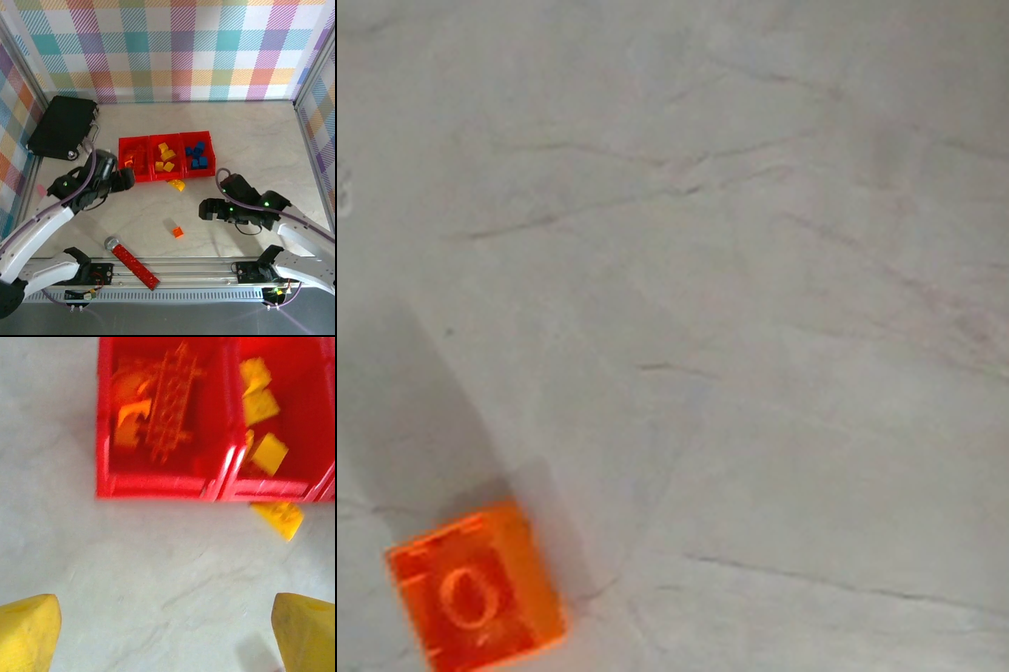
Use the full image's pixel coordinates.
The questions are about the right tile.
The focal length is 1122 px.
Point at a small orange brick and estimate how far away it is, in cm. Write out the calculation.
Pixel: (474, 593)
Opposite edges: (450, 523), (508, 662)
Span in pixels = √((508 - 450)² + (662 - 523)²) = 151 px
Real span ≈ 3.2 cm
Distance from the camera = focal length · real span / span in pixels = 1122 · 3.2 / 151 = 23.8 cm
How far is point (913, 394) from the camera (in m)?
0.204
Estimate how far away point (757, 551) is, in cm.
22.1
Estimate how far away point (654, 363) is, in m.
0.224
